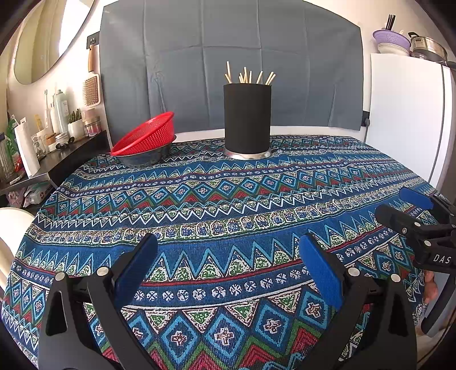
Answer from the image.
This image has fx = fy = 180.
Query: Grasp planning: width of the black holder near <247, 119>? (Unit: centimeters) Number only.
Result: 10.0
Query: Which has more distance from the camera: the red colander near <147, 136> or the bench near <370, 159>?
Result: bench
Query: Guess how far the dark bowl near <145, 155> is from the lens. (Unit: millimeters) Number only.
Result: 337
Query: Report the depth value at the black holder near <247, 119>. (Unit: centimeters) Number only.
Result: 34.0
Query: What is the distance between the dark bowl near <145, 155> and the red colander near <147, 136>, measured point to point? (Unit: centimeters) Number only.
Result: 4.8
